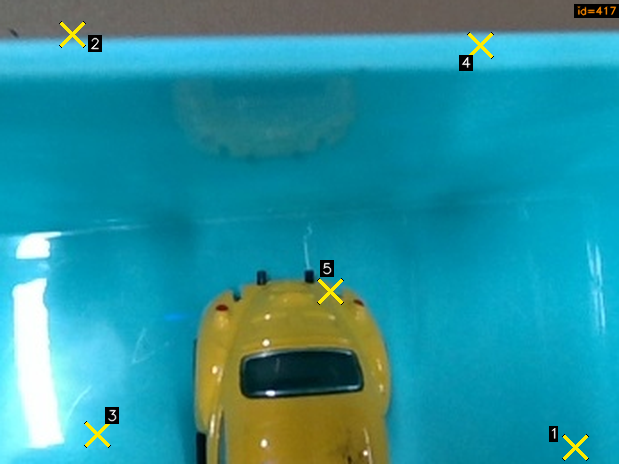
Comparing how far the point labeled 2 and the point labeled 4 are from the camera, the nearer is the point labeled 4.
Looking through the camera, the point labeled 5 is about 6.4 inches away.
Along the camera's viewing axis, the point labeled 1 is 7.3 inches out.
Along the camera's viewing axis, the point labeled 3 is 6.5 inches out.
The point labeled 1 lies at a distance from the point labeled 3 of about 5.0 inches.
